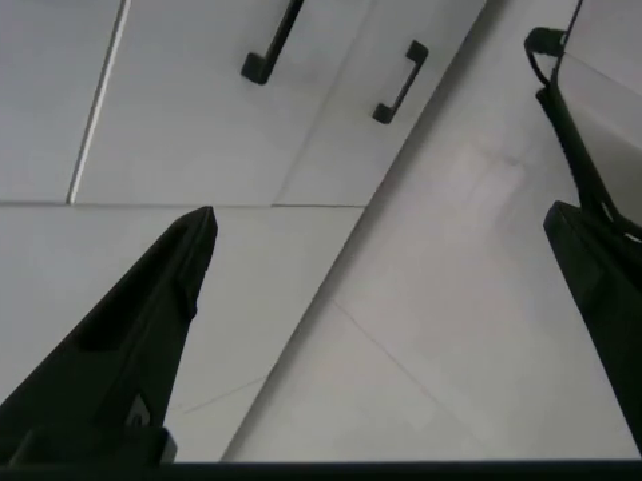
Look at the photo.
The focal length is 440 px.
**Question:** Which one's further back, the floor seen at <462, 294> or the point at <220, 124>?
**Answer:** the floor seen at <462, 294>

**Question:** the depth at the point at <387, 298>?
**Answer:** 79.2 centimetres

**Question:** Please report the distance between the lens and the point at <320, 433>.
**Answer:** 90.1 centimetres

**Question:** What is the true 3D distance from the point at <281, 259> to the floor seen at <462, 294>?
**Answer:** 31.5 centimetres

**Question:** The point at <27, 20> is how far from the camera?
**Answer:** 27.3 centimetres

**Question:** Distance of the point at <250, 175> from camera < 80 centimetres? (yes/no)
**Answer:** yes

